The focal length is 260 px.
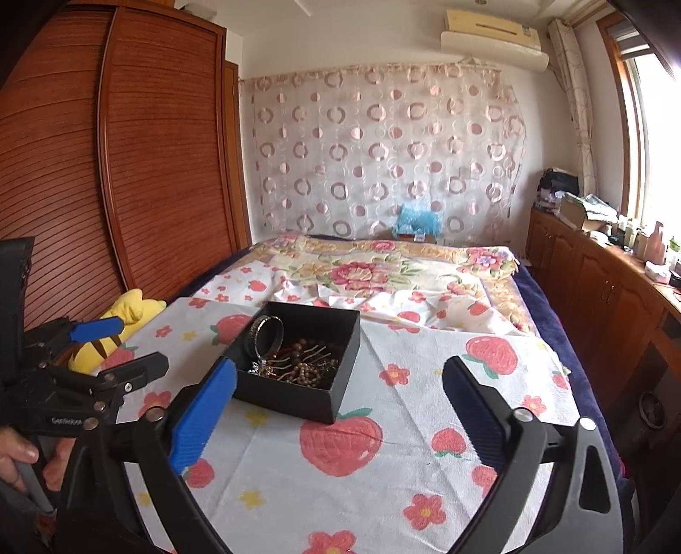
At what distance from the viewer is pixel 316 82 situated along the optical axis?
1.64 metres

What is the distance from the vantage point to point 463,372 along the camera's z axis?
9.1 centimetres

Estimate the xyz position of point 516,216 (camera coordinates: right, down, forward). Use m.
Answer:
(1.433, -0.572, 1.711)

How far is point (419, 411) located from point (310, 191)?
2.10 m

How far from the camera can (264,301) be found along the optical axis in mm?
976

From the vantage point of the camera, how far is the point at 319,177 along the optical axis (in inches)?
79.72

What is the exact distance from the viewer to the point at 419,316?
84.6 cm

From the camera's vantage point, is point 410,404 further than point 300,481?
Yes

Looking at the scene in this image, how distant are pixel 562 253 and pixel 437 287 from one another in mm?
1088

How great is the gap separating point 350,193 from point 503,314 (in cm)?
156.6

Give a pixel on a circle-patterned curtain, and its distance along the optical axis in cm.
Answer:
[383,141], 177.5 cm

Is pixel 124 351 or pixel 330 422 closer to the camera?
pixel 330 422

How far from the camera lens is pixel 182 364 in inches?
12.27

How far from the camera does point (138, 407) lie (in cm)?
23.5

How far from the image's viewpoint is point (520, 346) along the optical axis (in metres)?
0.30

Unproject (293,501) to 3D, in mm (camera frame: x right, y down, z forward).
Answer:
(-39, 179, 162)

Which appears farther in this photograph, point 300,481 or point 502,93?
point 502,93

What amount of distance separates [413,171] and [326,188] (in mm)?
715
